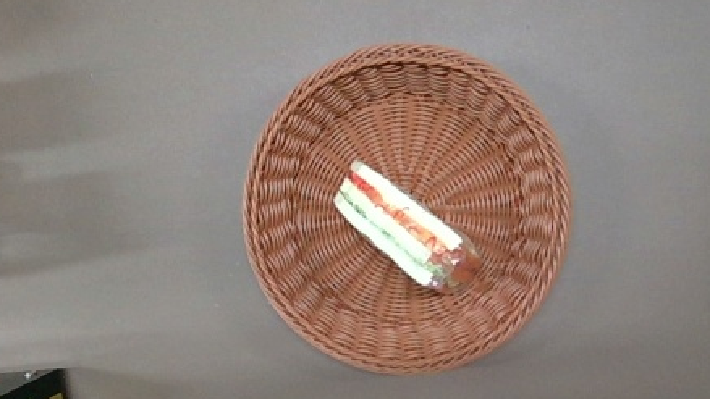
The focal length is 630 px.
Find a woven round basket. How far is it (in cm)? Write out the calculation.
Position in the image: (448, 155)
Opposite edges: (407, 46), (407, 373)
Apparent span = 373 - 46 = 327 px
Physical span ≈ 29.1 cm
Distance = focal length · physical span / apparent span = 630 · 29.1 / 327 = 56.1 cm
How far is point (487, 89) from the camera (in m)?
0.546
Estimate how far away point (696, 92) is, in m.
0.587
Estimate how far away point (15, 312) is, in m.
0.639
